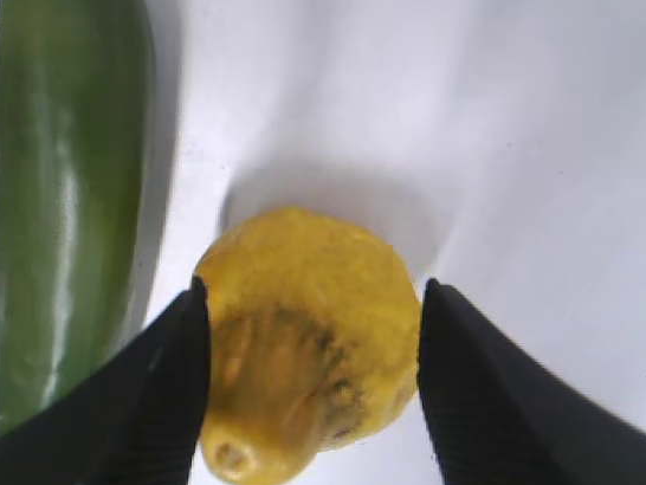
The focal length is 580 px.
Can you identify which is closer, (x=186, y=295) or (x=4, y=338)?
(x=186, y=295)

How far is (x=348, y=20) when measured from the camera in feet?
0.531

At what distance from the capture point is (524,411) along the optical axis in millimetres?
77

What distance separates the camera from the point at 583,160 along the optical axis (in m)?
0.180

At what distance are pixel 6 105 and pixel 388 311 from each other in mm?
109

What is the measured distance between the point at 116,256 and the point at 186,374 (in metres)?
0.070

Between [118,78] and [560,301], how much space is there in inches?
6.25

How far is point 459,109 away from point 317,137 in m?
0.044

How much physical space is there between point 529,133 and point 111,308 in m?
0.135

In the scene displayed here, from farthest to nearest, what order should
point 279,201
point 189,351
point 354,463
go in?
point 354,463 → point 279,201 → point 189,351

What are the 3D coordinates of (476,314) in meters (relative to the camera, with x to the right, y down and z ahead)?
(0.028, 0.013, 0.106)

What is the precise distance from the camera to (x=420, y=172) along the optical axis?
18.3 cm

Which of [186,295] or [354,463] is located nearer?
[186,295]

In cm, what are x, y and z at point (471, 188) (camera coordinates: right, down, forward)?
(4.8, -1.7, 18.6)

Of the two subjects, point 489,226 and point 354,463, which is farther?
point 354,463

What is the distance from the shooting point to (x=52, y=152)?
0.143 metres

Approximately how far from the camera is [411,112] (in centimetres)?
17.4

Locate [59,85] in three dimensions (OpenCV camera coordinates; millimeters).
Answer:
(-63, -37, 137)

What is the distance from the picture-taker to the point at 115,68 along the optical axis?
0.463 feet

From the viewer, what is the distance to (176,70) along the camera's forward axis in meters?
0.170

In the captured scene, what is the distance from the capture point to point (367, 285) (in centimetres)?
15.3

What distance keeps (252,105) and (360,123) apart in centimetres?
3.3

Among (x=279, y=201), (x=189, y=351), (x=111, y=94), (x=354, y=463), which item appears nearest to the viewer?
(x=189, y=351)
